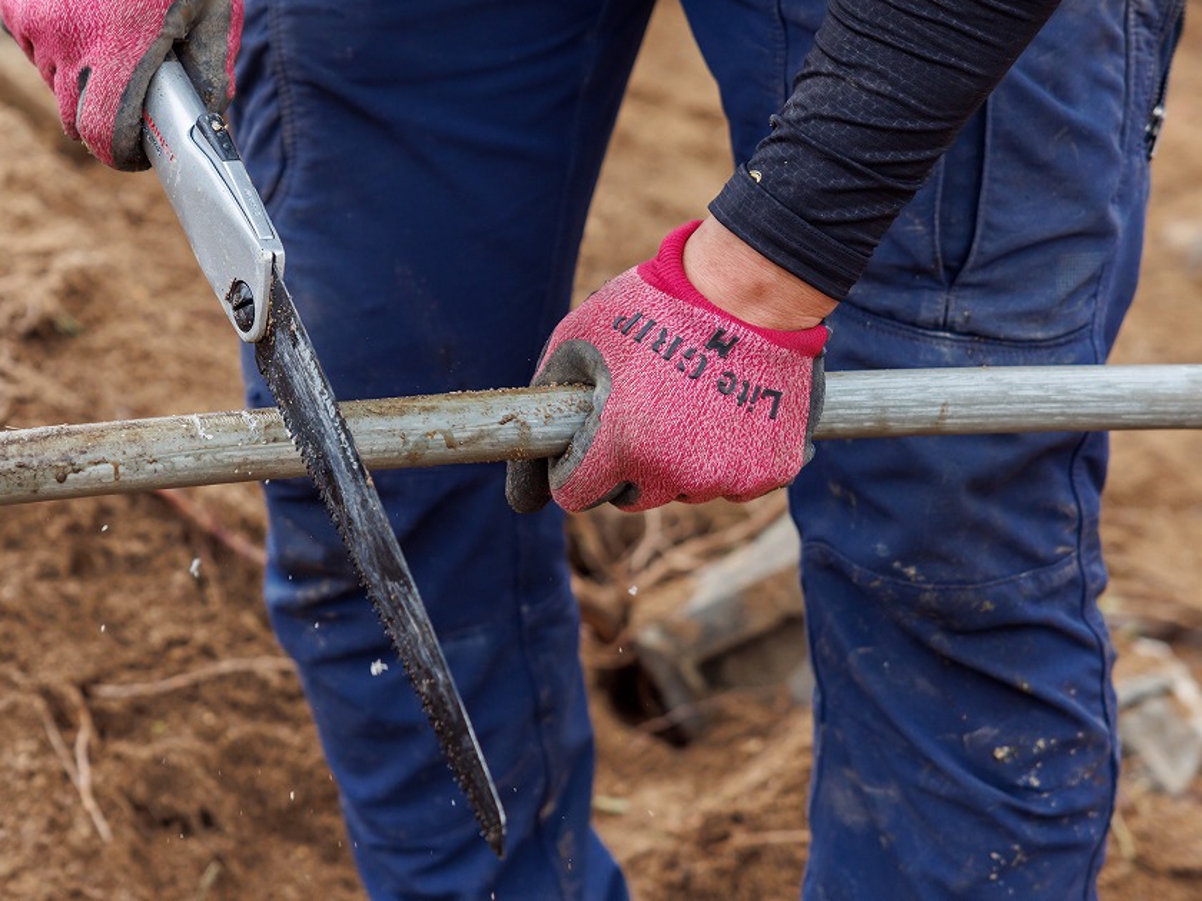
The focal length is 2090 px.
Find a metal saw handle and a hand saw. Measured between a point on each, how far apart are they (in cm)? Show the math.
Metal saw handle: pixel (212, 198), depth ≈ 80.3 cm
Hand saw: pixel (302, 395), depth ≈ 81.2 cm
Gap in the image plane ≈ 8.3 cm
Depth gap = 81.2 - 80.3 = 0.9 cm
Distance = sqrt(gap in the image plane^2 + depth gap^2) = sqrt(8.3^2 + 0.9^2) = 8.3 cm
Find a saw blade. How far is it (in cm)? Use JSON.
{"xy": [369, 547], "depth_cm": 81.5}
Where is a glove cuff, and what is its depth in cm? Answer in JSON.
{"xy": [691, 295], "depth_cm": 83.9}
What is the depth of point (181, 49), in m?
0.856
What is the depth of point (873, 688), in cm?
94.6
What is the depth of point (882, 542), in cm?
91.1
